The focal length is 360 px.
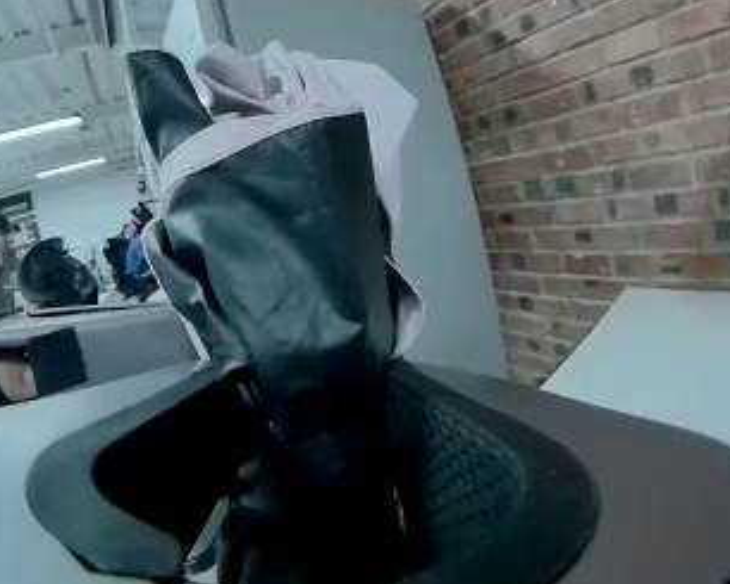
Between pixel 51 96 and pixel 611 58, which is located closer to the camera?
pixel 611 58

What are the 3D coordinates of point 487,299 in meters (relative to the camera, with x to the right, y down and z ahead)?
(0.298, 0.025, 0.887)

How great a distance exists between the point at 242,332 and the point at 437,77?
827 millimetres

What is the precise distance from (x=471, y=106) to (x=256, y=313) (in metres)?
0.876

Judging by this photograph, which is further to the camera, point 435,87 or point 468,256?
point 468,256

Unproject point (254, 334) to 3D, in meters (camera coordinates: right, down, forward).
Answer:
(-0.024, 0.010, 0.080)

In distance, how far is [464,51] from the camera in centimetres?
71.0

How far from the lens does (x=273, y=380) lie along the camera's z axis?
0.083m

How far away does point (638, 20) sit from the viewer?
42.7 centimetres

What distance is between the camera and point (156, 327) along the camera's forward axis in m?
0.119

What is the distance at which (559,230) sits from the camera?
0.763 meters

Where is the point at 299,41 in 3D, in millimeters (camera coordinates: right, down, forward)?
(-110, -436, 519)

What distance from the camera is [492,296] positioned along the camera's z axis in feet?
2.949

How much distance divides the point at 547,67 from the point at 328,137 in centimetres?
76.3

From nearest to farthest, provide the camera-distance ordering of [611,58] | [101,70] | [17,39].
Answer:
[611,58], [17,39], [101,70]

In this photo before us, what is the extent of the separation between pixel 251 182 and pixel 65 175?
5.024 m

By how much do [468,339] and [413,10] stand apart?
783 millimetres

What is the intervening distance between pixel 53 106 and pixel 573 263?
4788 millimetres

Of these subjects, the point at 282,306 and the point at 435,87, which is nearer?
the point at 282,306

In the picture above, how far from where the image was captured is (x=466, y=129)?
823 millimetres

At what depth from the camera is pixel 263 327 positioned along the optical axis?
0.080m

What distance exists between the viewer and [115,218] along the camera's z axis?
3779 mm

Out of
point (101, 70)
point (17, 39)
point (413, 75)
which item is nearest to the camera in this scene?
point (413, 75)
